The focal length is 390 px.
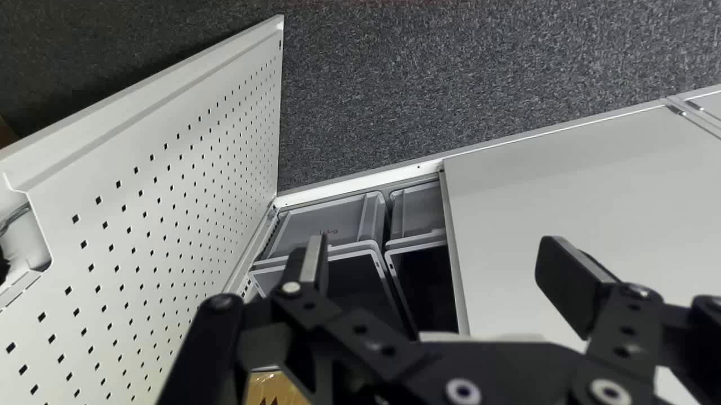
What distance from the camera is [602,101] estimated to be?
1127 millimetres

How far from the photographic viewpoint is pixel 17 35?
1261mm

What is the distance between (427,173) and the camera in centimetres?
127.2

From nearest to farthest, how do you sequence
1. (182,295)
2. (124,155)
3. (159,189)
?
(124,155) < (159,189) < (182,295)

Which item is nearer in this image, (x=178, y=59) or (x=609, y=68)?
(x=609, y=68)

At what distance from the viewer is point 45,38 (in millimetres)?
1253

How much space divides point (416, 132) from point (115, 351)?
98.9cm

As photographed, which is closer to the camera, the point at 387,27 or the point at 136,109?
the point at 136,109

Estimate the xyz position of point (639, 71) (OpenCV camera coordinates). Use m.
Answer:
(0.791, -0.364, 1.073)

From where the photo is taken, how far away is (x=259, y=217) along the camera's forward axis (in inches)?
49.47

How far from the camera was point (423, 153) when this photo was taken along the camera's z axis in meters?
1.292

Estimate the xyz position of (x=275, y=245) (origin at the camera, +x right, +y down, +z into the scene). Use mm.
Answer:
(-253, 140, 1236)

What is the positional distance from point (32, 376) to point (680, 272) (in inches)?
35.84

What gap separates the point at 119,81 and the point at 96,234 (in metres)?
1.056

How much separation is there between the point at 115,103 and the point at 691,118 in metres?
1.255

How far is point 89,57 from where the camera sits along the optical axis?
1.268 meters

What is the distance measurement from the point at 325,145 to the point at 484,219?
2.041 feet

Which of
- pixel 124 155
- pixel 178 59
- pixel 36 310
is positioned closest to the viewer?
pixel 36 310

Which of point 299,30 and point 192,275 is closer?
point 192,275

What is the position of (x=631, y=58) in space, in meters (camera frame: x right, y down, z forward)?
(0.760, -0.394, 1.060)

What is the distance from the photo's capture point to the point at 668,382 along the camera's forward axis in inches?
20.20

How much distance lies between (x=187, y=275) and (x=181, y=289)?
0.031 metres

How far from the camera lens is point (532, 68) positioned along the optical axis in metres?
1.105
